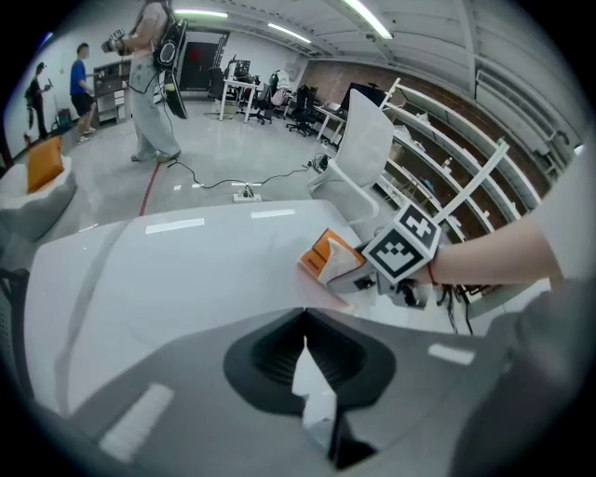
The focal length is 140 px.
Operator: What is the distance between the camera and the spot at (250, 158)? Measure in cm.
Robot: 135.9 centimeters.
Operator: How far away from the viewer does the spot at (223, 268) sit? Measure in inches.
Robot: About 9.4 inches.
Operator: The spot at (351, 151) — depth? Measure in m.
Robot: Its depth is about 0.530 meters.
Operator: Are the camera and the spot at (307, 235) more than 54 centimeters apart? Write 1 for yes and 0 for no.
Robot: 0
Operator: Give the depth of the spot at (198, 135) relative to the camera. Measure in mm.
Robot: Looks like 1326 millimeters.
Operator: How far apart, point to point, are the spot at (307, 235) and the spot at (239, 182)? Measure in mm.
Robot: That's roughly 979 millimeters.
